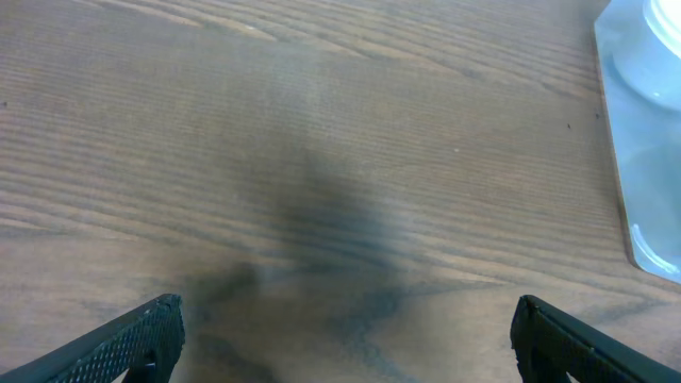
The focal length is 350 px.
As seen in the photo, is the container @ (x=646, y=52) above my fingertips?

Yes.

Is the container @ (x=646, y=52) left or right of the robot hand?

Right.

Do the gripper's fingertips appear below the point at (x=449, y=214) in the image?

Yes.

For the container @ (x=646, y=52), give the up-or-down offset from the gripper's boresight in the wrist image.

Up: 5.0 centimeters.

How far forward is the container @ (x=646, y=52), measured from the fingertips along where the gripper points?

25.6 centimeters.

